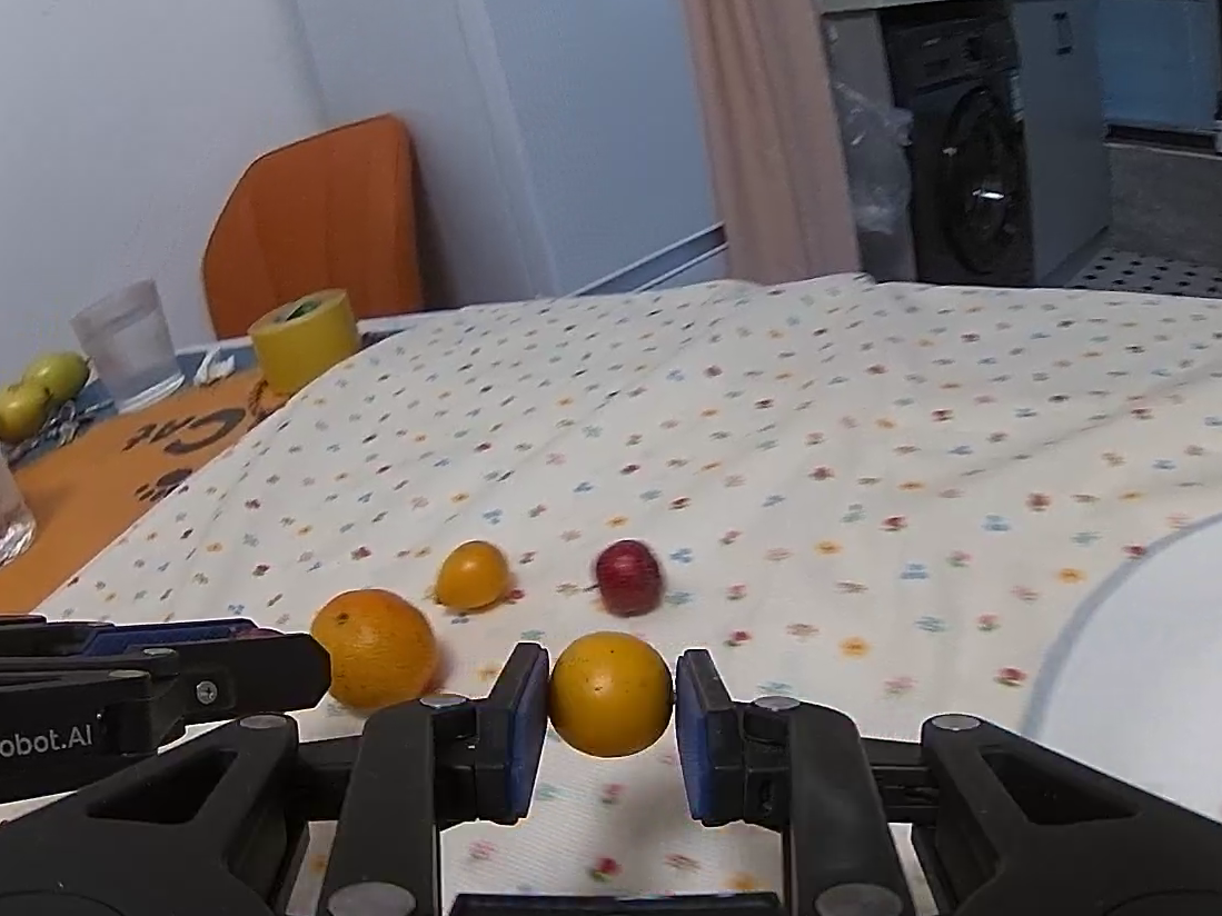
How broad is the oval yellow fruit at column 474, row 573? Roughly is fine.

3cm

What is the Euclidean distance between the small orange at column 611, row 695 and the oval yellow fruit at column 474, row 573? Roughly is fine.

17cm

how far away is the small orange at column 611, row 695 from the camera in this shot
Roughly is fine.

13cm

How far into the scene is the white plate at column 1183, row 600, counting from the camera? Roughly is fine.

18cm

